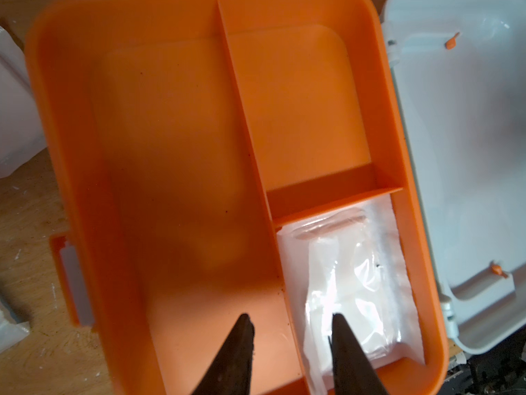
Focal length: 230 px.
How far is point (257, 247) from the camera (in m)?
0.133
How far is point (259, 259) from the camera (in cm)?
13.3
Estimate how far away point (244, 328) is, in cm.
8.4
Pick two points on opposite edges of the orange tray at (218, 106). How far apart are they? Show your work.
Actual span ≈ 15.9 cm
Opposite edges: (70, 237), (410, 166)
Span in the image = √((410 - 70)² + (237 - 166)²) = 347 px
